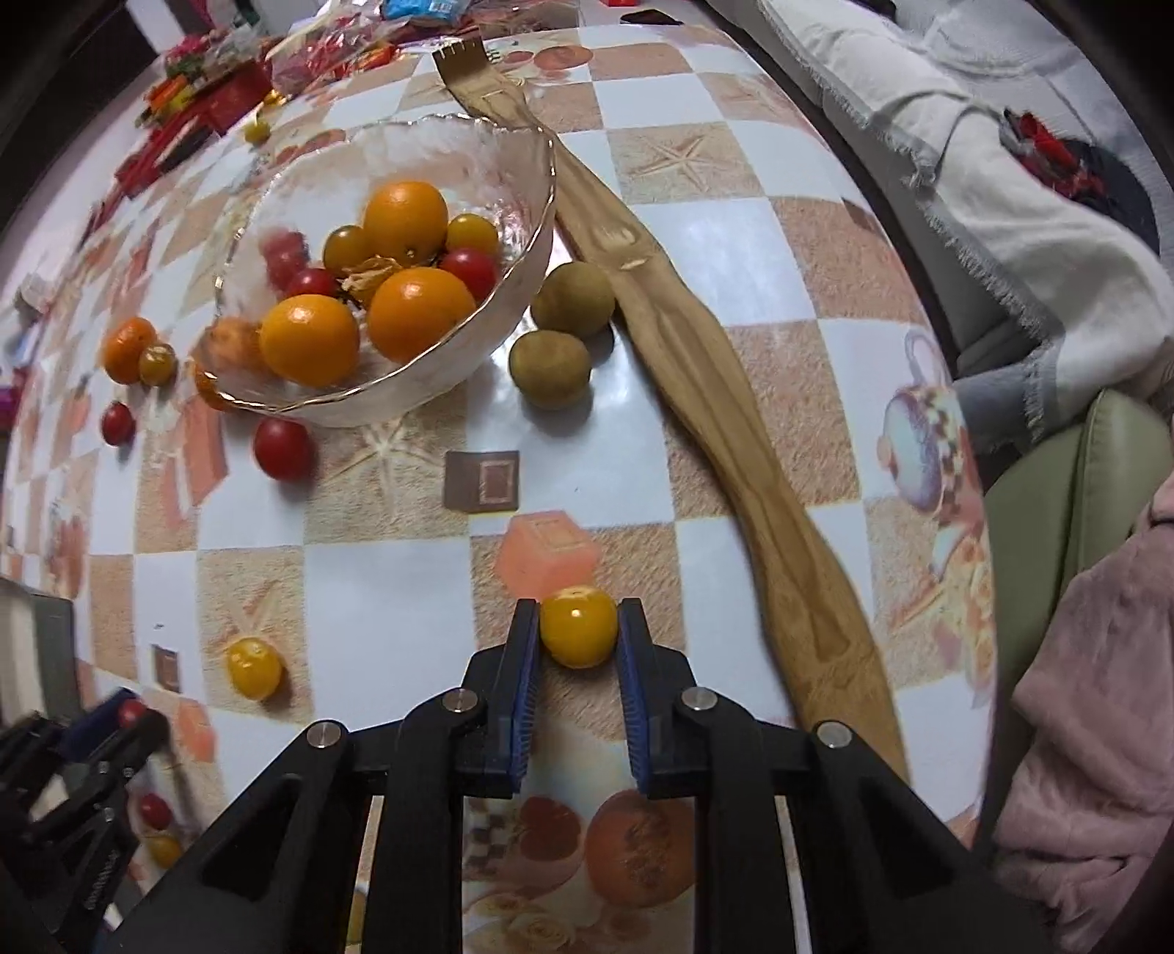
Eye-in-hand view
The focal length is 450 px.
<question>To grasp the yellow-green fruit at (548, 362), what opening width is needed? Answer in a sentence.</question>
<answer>My estimate is 2.4 cm.</answer>
